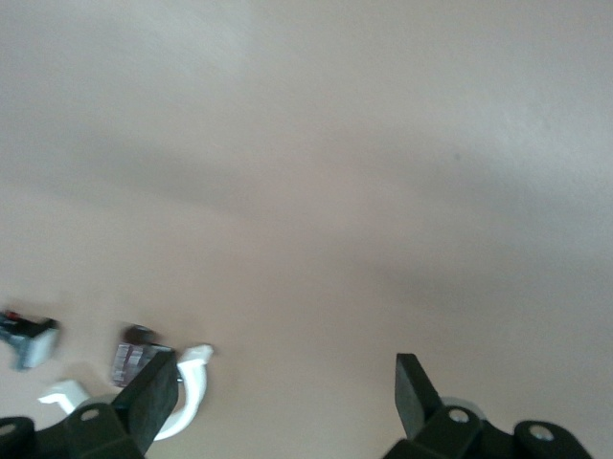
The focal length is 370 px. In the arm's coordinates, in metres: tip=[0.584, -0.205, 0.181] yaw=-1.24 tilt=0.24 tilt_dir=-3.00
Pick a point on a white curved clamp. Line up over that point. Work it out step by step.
White curved clamp: at (69, 392)
Spot straight below the gripper: (306, 235)
Offset right in the image ≈ -0.270 m
Offset up in the image ≈ -0.181 m
Image right, in the arm's axes = (cos(yaw), sin(yaw)) = (cos(-1.24), sin(-1.24)) = (0.325, -0.946)
Image up, in the arm's axes = (-sin(yaw), cos(yaw)) = (0.946, 0.325)
Move = offset right × image right + offset up × image up = -0.270 × (0.325, -0.946) + (-0.181) × (0.946, 0.325) = (-0.259, 0.197) m
New position = tip + move = (0.584, -0.205) + (-0.259, 0.197) = (0.325, -0.008) m
Distance to move = √((-0.259)² + 0.197²) = 0.325 m
Lined up to begin with (within 0.02 m)? 0.325 ≥ 0.02, so no
